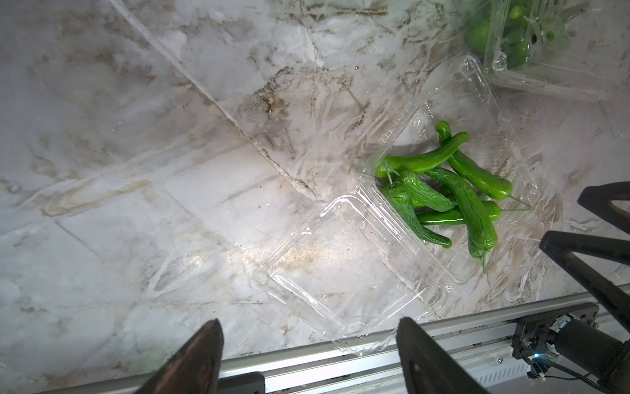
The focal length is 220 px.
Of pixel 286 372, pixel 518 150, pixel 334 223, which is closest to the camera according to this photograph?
pixel 334 223

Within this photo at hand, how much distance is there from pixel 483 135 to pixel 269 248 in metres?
0.28

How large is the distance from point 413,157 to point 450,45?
120mm

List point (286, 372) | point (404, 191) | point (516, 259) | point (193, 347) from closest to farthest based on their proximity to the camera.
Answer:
point (193, 347) → point (404, 191) → point (286, 372) → point (516, 259)

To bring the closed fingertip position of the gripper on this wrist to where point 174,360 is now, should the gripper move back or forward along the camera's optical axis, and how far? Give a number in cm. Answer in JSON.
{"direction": "back", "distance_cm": 2.4}

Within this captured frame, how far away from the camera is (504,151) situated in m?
0.28

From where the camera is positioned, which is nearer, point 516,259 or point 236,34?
point 236,34

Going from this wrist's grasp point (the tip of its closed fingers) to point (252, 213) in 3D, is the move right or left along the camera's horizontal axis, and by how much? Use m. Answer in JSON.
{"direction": "left", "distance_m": 0.057}

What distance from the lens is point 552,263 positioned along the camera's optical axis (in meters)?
0.36

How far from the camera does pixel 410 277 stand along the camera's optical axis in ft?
0.93

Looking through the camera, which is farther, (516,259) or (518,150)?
(516,259)

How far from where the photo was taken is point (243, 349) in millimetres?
239

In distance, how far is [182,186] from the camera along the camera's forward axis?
0.19 meters

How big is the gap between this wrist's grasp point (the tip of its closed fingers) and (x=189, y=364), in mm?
46

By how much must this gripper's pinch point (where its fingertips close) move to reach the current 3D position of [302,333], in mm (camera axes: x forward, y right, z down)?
(160, -10, 89)

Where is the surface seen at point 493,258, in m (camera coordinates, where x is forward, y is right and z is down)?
(0.318, 0.262, 0.074)

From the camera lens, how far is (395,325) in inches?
11.51

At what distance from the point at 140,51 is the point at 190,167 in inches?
3.36

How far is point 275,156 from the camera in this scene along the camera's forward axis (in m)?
0.21

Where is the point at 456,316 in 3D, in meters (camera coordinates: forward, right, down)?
(0.321, 0.211, 0.152)

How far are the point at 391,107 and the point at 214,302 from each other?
0.26 metres

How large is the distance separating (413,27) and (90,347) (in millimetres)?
413

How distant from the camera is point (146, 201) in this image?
18.7 centimetres

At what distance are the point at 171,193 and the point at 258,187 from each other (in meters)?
0.07

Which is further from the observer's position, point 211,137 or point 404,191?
point 404,191

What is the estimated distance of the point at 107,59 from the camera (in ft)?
0.53

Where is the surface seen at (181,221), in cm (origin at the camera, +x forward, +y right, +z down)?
(19.7, -11.6, 1.5)
